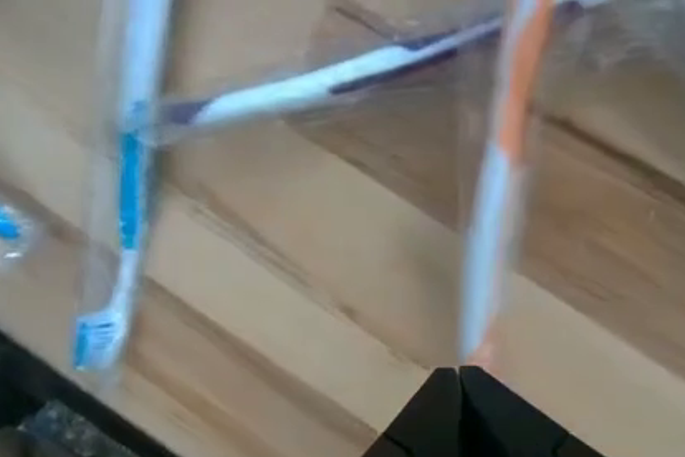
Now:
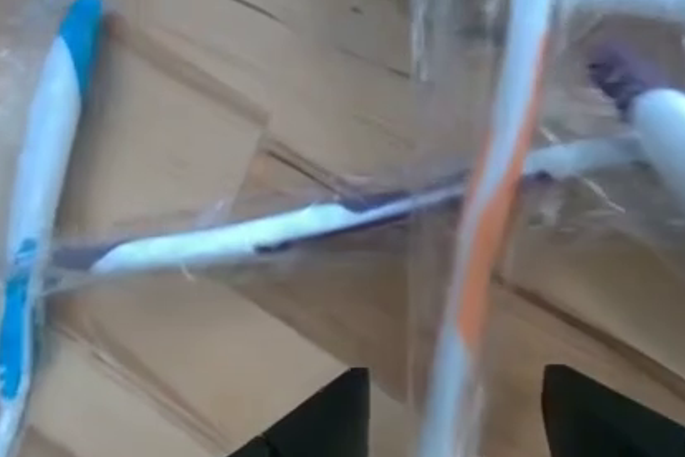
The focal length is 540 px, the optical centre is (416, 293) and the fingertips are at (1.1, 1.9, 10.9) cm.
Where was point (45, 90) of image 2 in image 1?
out of view
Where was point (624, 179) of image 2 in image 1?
[647, 2]
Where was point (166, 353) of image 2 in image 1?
[256, 201]
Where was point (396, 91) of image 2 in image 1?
out of view
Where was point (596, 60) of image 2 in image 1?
out of view
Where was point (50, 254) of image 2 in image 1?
[157, 112]
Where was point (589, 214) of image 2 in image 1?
[616, 39]
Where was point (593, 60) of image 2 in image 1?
out of view
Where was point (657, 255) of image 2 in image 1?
[675, 72]
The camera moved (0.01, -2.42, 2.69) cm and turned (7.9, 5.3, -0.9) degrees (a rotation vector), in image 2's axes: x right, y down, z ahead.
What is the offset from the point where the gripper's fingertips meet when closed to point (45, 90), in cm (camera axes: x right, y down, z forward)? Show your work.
Match in image 1: out of view, so can't triangulate
Depth ~ 12.4 cm
Right of the camera = (x - centre x) * depth / focal length = (45 - 416) * 12.4 / 540 = -8.5 cm
Down from the camera = (y - centre y) * depth / focal length = (90 - 293) * 12.4 / 540 = -4.7 cm
From the fingertips = (right, down, depth) - fingertips = (-8.5, -4.7, 12.4) - (1.1, 1.9, 10.9) = (-9.6, -6.6, 1.5) cm
Is that point where the fingertips would close? no
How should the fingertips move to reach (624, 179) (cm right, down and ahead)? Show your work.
Match in image 1: (647, 2)
Lens distortion: small
With the camera's turn undone = (647, 2) rotated by (-7.9, -5.3, 0.9) degrees = (582, 103)
Parallax in y = 103 - 179 = -76 px
Pixels from centre = 103 - 293 = -190 px
Depth = (focal length * move down - pixels from centre * move ahead) / parallax = (540 * (-2.42) - (-190) * 2.69) / (-76) = (-1306.8 - (-511.1)) / (-76) = -795.7 / (-76) = 10.5 cm
Right of the camera = (x - centre x) * depth / focal length = (624 - 416) * 10.5 / 540 = 4.0 cm
Down from the camera = (y - centre y) * depth / focal length = (179 - 293) * 10.5 / 540 = -2.2 cm
From the fingertips = (right, down, depth) - fingertips = (4.0, -2.2, 10.5) - (1.1, 1.9, 10.9) = (2.9, -4.1, -0.4) cm
Is that point where the fingertips would close? no
